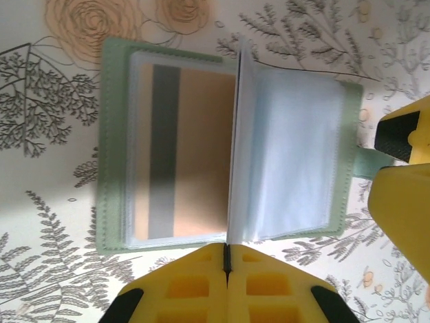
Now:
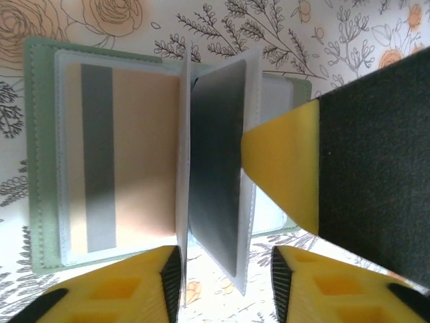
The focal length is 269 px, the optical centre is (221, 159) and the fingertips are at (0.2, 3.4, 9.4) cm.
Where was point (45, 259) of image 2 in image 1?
[107, 241]
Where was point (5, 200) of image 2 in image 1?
[79, 182]
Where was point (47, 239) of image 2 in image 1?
[110, 223]
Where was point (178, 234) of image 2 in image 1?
[233, 230]
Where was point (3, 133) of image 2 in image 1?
[82, 121]
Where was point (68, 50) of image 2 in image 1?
[143, 51]
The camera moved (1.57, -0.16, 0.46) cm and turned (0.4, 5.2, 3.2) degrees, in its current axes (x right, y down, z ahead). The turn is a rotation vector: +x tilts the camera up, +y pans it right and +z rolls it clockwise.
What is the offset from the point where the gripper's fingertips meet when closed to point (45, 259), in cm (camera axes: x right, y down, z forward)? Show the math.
Match in image 1: (107, 241)
Lens distortion: small
Without the rotation = (107, 241) rotated by (-0.4, -5.2, -3.2) degrees = (82, 254)
Parallax in x = 82 - 45 = 37 px
Pixels from centre = 82 - 221 = -139 px
Depth = (focal length · move right - pixels from centre · move ahead) / parallax = (269 · 1.57 - (-139) · 0.46) / 37 = (422.33 - (-63.94)) / 37 = 486.27 / 37 = 13.1 cm
Right of the camera = (x - centre x) · depth / focal length = (45 - 221) · 13.1 / 269 = -8.6 cm
Down from the camera = (y - centre y) · depth / focal length = (259 - 159) · 13.1 / 269 = 4.9 cm
From the fingertips = (right, down, depth) - fingertips = (-8.6, 4.9, 13.1) - (0.2, 3.4, 9.4) = (-8.8, 1.5, 3.7) cm
If I closed now, would that point be between the fingertips? no
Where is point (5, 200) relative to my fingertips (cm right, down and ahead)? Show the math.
Match in image 1: (79, 182)
Lens distortion: small
Without the rotation = (79, 182) rotated by (-0.4, -5.2, -3.2) degrees = (48, 194)
Parallax in x = 48 - 5 = 43 px
Pixels from centre = 48 - 221 = -173 px
Depth = (focal length · move right - pixels from centre · move ahead) / parallax = (269 · 1.57 - (-173) · 0.46) / 43 = (422.33 - (-79.58)) / 43 = 501.91 / 43 = 11.7 cm
Right of the camera = (x - centre x) · depth / focal length = (5 - 221) · 11.7 / 269 = -9.4 cm
Down from the camera = (y - centre y) · depth / focal length = (200 - 159) · 11.7 / 269 = 1.8 cm
From the fingertips = (right, down, depth) - fingertips = (-9.4, 1.8, 11.7) - (0.2, 3.4, 9.4) = (-9.6, -1.6, 2.3) cm
If I closed now, would that point be between the fingertips? no
